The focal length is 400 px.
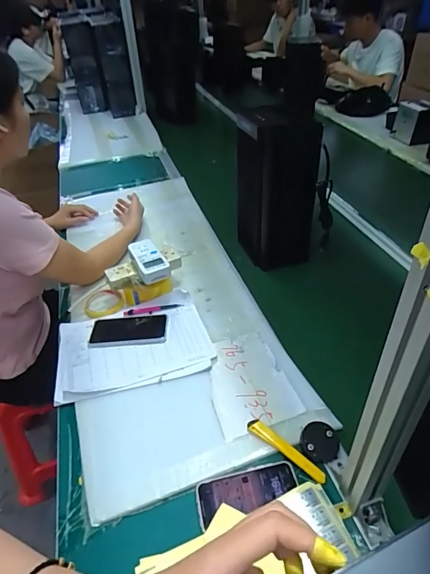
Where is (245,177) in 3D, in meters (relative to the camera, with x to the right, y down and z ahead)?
(0.087, -0.311, 1.109)

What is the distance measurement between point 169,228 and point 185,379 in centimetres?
59.4

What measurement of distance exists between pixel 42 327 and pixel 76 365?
0.315 metres

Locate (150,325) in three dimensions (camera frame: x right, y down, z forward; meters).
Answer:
(-0.155, 0.092, 0.961)

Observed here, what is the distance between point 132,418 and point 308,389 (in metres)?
0.314

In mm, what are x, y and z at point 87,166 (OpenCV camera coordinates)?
(-554, -523, 1714)

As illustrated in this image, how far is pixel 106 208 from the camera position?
50.87 inches

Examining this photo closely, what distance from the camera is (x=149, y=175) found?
1.623 m

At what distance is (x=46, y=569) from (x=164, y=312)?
2.064ft

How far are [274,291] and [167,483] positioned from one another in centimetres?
75.1

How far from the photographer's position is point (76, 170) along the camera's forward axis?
166.4 cm

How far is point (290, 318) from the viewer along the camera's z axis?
4.241ft

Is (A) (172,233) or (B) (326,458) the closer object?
(B) (326,458)

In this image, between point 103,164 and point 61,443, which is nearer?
point 61,443

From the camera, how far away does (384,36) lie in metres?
1.989

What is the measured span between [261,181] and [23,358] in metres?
0.726

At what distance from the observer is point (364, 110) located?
199.3cm

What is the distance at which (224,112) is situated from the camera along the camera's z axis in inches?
87.56

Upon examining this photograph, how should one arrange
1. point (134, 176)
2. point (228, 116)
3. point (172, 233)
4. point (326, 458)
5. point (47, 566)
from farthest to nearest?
1. point (228, 116)
2. point (134, 176)
3. point (172, 233)
4. point (326, 458)
5. point (47, 566)

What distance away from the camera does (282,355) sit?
77.1cm

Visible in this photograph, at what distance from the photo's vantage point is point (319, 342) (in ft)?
4.317

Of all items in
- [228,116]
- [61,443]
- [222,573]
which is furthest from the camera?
[228,116]

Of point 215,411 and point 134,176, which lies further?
point 134,176
